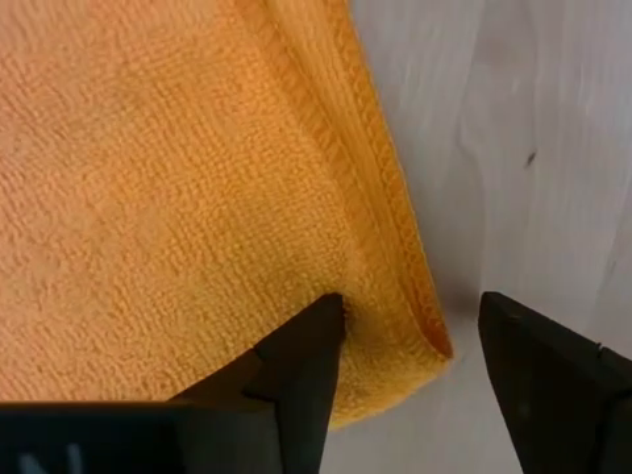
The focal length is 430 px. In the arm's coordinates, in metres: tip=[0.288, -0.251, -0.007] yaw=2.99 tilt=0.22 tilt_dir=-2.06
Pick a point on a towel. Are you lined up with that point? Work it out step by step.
Towel: pixel (174, 192)
Going straight down, the gripper lands at: (406, 315)
Error right in the image ≈ -0.055 m
Error up in the image ≈ 0.031 m
Image right, in the arm's axes = (cos(yaw), sin(yaw)) = (cos(2.99), sin(2.99)) = (-0.989, 0.151)
Image up, in the arm's axes = (-sin(yaw), cos(yaw)) = (-0.151, -0.989)
Move = error right × image right + error up × image up = -0.055 × (-0.989, 0.151) + 0.031 × (-0.151, -0.989) = (0.050, -0.039) m
Goal = tip + move = (0.288, -0.251) + (0.050, -0.039) = (0.338, -0.290) m
Length of the move = √(0.050² + (-0.039)²) = 0.063 m
Lined up (within 0.02 m)? 0.063 ≥ 0.02, so no
